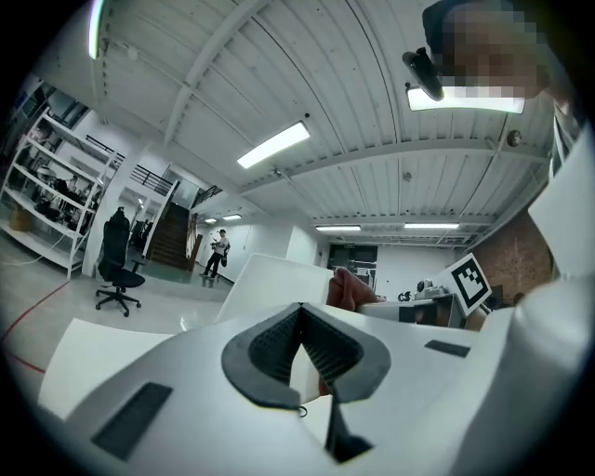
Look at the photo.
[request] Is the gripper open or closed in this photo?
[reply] The gripper's black fingers look closed, with their tips together.
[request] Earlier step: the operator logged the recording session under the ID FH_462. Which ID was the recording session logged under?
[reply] The recording session was logged under the ID FH_462.
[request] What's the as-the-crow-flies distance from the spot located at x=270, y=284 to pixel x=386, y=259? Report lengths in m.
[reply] 4.93 metres
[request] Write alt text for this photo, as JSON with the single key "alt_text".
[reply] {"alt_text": "Fisheye view from a gripper camera in a large white room with ceiling lights, metal shelves on the left and a person standing in the background."}
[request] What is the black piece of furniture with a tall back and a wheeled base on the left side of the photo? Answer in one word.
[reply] Chair
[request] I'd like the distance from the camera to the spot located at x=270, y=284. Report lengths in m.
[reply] 0.17 metres
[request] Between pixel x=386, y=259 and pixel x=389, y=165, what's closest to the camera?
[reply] pixel x=389, y=165
